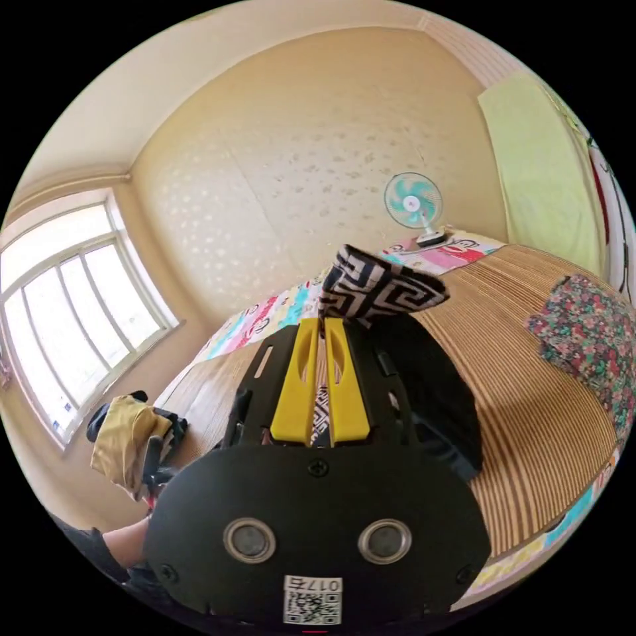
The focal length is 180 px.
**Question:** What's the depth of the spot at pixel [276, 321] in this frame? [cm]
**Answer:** 119.1

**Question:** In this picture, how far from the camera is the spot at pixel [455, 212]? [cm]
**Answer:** 110.6

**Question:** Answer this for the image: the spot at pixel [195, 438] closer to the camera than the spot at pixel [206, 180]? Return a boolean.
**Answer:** True

